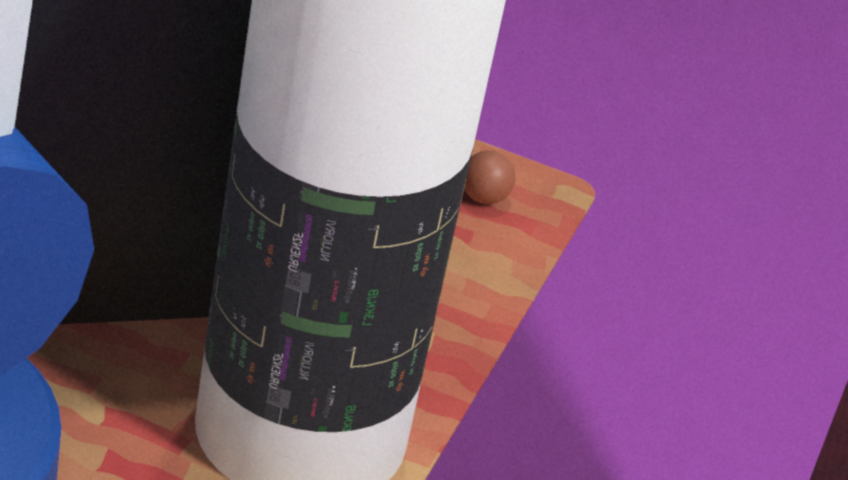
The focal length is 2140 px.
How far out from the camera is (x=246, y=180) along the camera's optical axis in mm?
776

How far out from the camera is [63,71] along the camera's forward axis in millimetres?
828

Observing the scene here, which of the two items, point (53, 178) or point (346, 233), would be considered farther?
point (346, 233)

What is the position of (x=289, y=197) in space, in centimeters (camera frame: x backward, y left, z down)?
(-76.2, 4.8, -1.5)

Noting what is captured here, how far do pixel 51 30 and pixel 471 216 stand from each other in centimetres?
27.0

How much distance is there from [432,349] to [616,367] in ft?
4.019

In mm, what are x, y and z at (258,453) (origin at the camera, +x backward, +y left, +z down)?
(-836, 65, 83)

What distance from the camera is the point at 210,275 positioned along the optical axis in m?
0.913

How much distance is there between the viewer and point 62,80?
0.830 metres

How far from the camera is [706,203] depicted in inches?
94.28

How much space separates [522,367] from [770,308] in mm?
309

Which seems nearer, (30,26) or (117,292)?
(30,26)

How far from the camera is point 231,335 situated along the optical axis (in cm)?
81.6

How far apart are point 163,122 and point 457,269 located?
18.5 cm

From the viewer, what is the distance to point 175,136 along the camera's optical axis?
33.93 inches

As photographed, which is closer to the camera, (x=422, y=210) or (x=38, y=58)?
(x=422, y=210)

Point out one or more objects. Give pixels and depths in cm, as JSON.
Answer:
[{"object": "ball", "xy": [489, 177], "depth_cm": 101.0}]

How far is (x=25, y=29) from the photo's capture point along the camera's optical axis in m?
0.692
